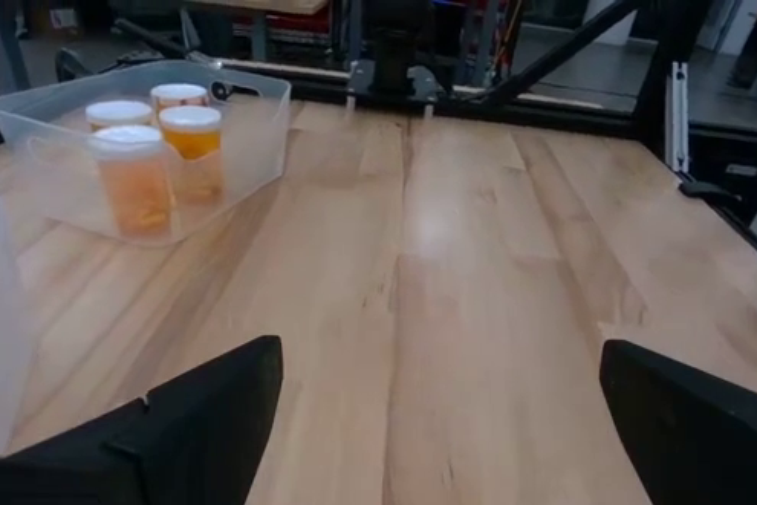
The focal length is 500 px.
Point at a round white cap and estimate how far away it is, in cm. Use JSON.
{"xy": [120, 143], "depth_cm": 32.4}
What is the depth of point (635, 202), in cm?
53.3
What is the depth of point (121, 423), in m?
0.067
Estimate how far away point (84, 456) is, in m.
0.058
